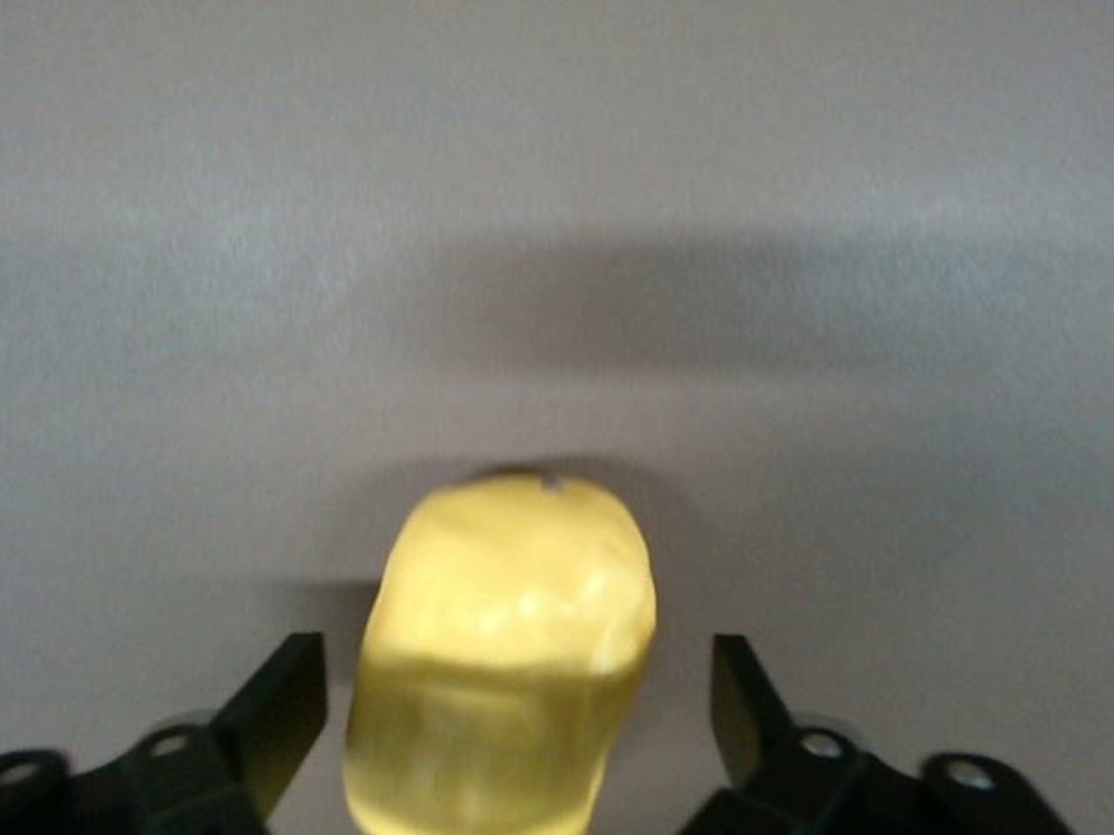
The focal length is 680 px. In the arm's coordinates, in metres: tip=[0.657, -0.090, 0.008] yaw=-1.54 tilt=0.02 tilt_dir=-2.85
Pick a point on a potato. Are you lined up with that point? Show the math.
Potato: pixel (505, 642)
Where the gripper would land: (520, 679)
Error right in the image ≈ 0.000 m
Error up in the image ≈ 0.024 m
Image right, in the arm's axes = (cos(yaw), sin(yaw)) = (cos(-1.54), sin(-1.54)) = (0.031, -1.000)
Image up, in the arm's axes = (-sin(yaw), cos(yaw)) = (1.000, 0.031)
Move = error right · image right + error up · image up = 0.000 · (0.031, -1.000) + 0.024 · (1.000, 0.031) = (0.024, 0.001) m
New position = tip + move = (0.657, -0.090) + (0.024, 0.001) = (0.681, -0.089) m
Distance to move = √(0.024² + 0.001²) = 0.024 m
Lined up (within 0.02 m)? 0.024 ≥ 0.02, so no
